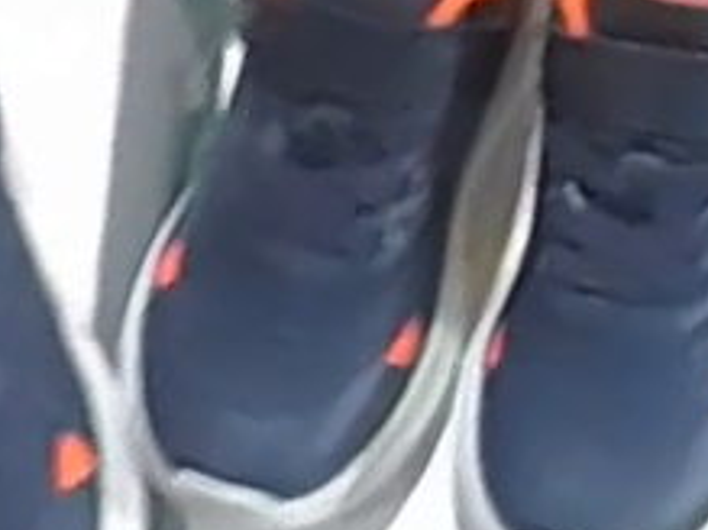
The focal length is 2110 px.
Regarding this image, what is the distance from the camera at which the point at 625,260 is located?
51.8 cm

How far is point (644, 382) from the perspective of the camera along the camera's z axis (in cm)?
51.8

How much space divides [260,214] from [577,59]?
0.09m

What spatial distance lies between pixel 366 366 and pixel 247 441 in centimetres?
3.5

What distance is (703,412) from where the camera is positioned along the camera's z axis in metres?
0.52

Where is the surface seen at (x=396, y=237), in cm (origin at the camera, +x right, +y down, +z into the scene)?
(1.1, -0.7, 53.5)

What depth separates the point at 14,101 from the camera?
24.48 inches

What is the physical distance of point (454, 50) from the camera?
1.734 feet

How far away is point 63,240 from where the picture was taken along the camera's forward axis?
1.966 ft

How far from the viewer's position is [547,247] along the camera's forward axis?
52.7 centimetres

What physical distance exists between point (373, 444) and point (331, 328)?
0.04 metres

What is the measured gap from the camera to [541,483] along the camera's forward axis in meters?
0.52

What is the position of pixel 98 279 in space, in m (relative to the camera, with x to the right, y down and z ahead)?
(-0.070, 0.004, 0.595)

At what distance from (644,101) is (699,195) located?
0.03 meters

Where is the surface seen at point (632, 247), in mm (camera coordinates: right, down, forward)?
(69, -4, 518)

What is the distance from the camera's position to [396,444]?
1.814 feet
